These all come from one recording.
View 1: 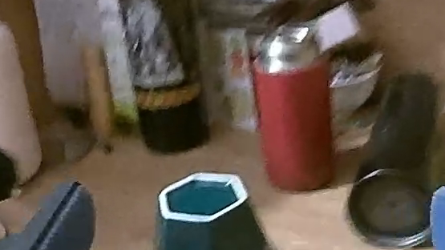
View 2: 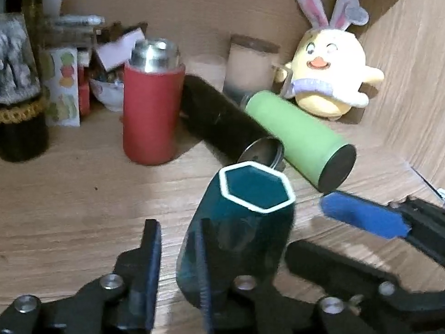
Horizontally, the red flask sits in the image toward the left.
